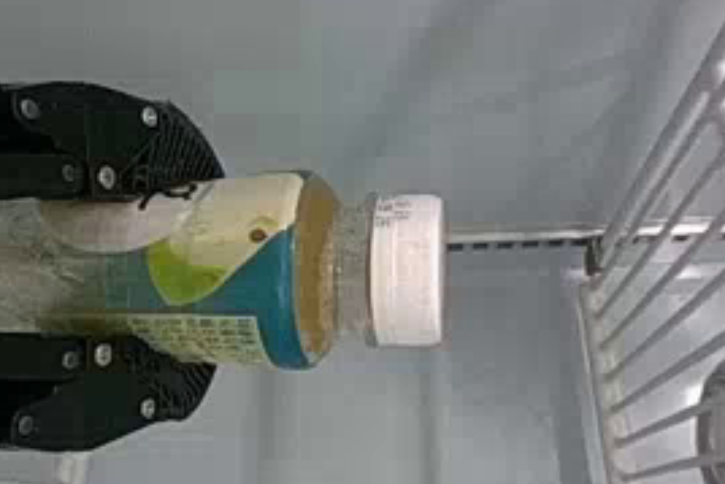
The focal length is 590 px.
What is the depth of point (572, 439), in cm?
32.8
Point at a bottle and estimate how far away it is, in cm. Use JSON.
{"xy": [239, 271], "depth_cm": 14.2}
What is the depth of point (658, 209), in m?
0.30
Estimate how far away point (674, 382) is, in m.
0.32
